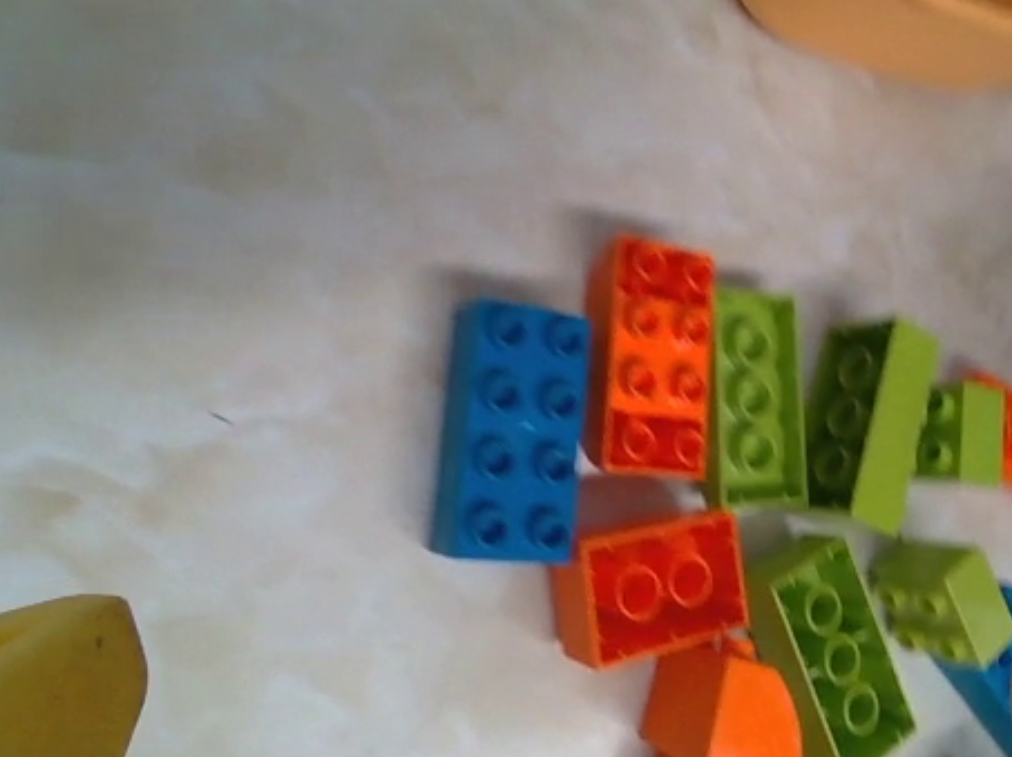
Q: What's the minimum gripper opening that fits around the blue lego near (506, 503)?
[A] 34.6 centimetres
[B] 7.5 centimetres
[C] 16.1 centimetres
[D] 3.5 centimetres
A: [D]
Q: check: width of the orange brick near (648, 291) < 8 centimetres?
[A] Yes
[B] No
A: [A]
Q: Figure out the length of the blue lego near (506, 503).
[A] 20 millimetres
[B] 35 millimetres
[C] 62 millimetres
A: [C]
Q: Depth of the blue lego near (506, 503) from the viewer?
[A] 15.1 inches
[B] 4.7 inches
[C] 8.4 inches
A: [C]
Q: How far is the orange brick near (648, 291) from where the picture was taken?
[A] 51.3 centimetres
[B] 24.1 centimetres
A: [B]
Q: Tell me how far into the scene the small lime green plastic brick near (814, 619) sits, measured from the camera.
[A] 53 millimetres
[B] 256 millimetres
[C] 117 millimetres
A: [B]
